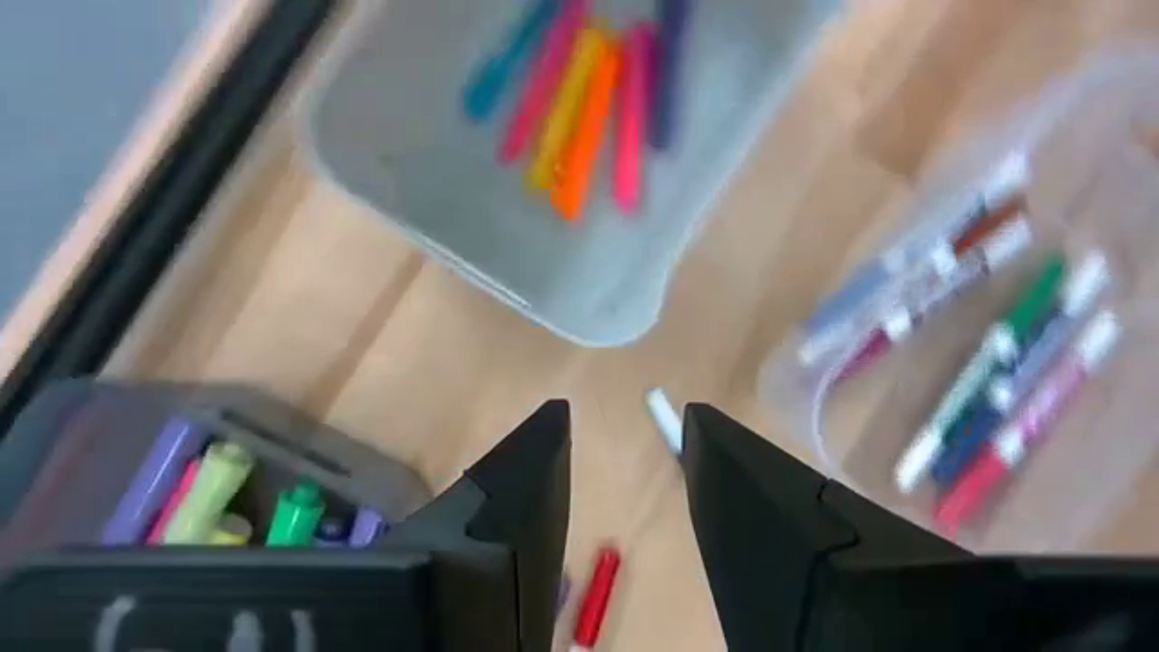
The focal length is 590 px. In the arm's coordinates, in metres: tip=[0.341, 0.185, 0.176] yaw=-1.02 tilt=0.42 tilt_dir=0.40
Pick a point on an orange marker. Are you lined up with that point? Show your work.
Orange marker: at (576, 162)
Spot straight below the gripper: (584, 397)
Offset right in the image ≈ -0.005 m
Offset up in the image ≈ 0.105 m
Image right, in the arm's axes = (cos(yaw), sin(yaw)) = (cos(-1.02), sin(-1.02)) = (0.523, -0.852)
Image up, in the arm's axes = (-sin(yaw), cos(yaw)) = (0.852, 0.523)
Move = offset right × image right + offset up × image up = -0.005 × (0.523, -0.852) + 0.105 × (0.852, 0.523) = (0.087, 0.059) m
New position = tip + move = (0.341, 0.185) + (0.087, 0.059) = (0.428, 0.244) m
Length of the move = √(0.087² + 0.059²) = 0.105 m
Lined up (within 0.02 m)? 0.105 ≥ 0.02, so no
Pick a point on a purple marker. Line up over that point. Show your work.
Purple marker: at (178, 444)
Spot straight below the gripper: (584, 397)
Offset right in the image ≈ -0.160 m
Offset up in the image ≈ -0.016 m
Image right, in the arm's axes = (cos(yaw), sin(yaw)) = (cos(-1.02), sin(-1.02)) = (0.523, -0.852)
Image up, in the arm's axes = (-sin(yaw), cos(yaw)) = (0.852, 0.523)
Move = offset right × image right + offset up × image up = -0.160 × (0.523, -0.852) + (-0.016) × (0.852, 0.523) = (-0.097, 0.128) m
New position = tip + move = (0.341, 0.185) + (-0.097, 0.128) = (0.244, 0.313) m
Length of the move = √((-0.097)² + 0.128²) = 0.161 m
Lined up before the move (within 0.02 m)? 0.161 ≥ 0.02, so no
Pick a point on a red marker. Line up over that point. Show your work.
Red marker: at (593, 607)
Spot straight below the gripper: (584, 397)
Offset right in the image ≈ 0.004 m
Offset up in the image ≈ -0.097 m
Image right, in the arm's axes = (cos(yaw), sin(yaw)) = (cos(-1.02), sin(-1.02)) = (0.523, -0.852)
Image up, in the arm's axes = (-sin(yaw), cos(yaw)) = (0.852, 0.523)
Move = offset right × image right + offset up × image up = 0.004 × (0.523, -0.852) + (-0.097) × (0.852, 0.523) = (-0.081, -0.054) m
New position = tip + move = (0.341, 0.185) + (-0.081, -0.054) = (0.260, 0.131) m
Length of the move = √((-0.081)² + (-0.054)²) = 0.097 m
Lined up before the move (within 0.02 m)? 0.097 ≥ 0.02, so no
